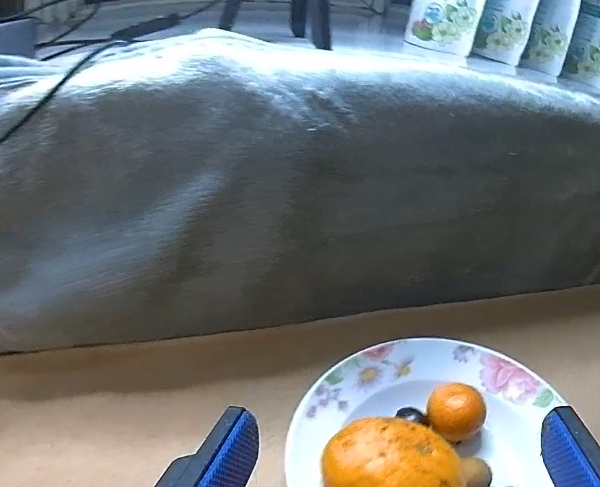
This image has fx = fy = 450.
**Question:** How far away from the viewer does the surface at (354,438) sit?
**Answer:** Roughly 18.7 cm from the viewpoint.

**Question:** For this image, determine the depth of the surface at (546,36).
**Answer:** Roughly 40.4 cm.

**Question:** Looking at this photo, is the surface at (384,441) or the surface at (570,198) farther from where the picture was taken?
**Answer:** I'd go with the surface at (570,198).

